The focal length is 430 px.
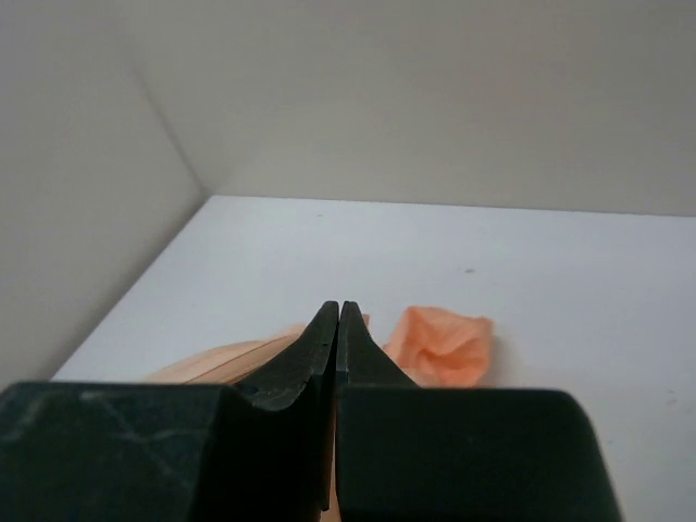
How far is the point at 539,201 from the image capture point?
2.144 ft

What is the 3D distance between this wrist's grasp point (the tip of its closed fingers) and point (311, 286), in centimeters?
51.6

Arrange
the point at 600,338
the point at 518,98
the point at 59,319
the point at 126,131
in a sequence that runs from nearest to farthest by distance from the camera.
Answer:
the point at 600,338
the point at 518,98
the point at 59,319
the point at 126,131

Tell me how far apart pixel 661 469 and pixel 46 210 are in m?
0.828

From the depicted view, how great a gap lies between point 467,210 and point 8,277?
27.15 inches

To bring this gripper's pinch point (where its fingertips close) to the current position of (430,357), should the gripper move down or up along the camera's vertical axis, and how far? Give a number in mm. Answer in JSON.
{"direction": "down", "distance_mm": 95}

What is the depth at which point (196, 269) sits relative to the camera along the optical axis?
755 millimetres

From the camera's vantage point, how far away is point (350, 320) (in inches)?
4.78

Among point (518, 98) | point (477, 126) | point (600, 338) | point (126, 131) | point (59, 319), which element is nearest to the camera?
point (600, 338)

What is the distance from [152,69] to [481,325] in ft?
2.241

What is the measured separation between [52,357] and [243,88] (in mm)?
522

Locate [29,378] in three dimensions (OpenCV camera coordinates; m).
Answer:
(-0.493, 0.182, 0.634)

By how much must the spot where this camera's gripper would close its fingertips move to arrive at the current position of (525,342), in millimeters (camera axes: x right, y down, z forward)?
(206, 81, 358)

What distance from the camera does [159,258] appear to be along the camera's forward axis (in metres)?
0.798

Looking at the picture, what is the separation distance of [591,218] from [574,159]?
10.0 centimetres

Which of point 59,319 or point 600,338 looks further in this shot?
point 59,319

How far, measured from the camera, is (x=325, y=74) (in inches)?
24.52

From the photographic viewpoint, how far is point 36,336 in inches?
25.14

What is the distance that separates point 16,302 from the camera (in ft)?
2.000

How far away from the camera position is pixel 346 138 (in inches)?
27.31

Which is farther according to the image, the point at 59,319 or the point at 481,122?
the point at 59,319

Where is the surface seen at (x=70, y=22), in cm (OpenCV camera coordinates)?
(-43.3, -35.5, 63.6)

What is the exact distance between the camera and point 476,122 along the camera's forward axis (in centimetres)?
59.5

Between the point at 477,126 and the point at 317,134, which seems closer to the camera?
the point at 477,126

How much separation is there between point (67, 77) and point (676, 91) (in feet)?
2.710

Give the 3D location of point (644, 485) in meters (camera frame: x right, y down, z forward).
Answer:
(0.257, 0.204, 0.378)

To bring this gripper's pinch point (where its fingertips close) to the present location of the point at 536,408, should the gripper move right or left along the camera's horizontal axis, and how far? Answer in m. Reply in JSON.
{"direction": "right", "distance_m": 0.020}
